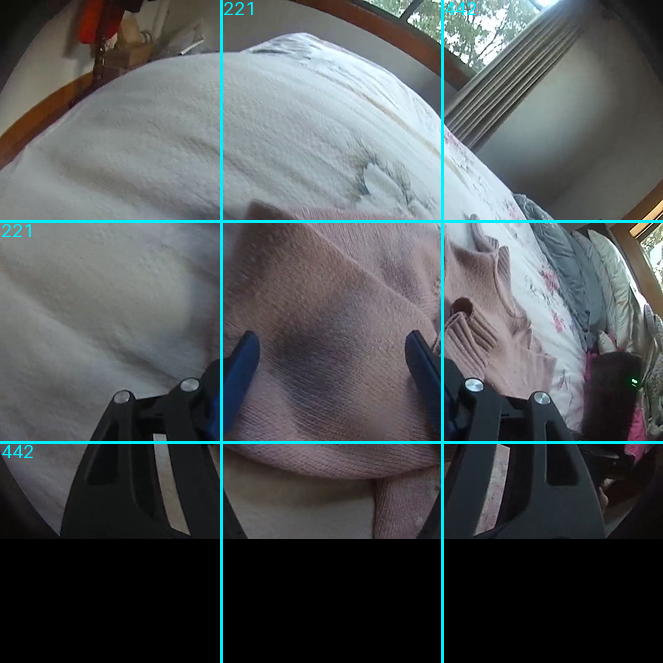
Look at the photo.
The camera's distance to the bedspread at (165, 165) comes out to 6 inches.
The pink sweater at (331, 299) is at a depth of 6 inches.
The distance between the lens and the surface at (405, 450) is 5 inches.
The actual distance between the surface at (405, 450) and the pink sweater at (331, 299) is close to 4 inches.
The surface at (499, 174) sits 60 inches from the camera.
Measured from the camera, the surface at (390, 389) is 5 inches away.
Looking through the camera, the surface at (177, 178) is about 6 inches away.
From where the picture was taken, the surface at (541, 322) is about 18 inches away.
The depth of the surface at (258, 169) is 7 inches.
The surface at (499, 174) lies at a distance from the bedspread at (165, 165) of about 81 inches.
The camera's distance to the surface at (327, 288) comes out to 6 inches.
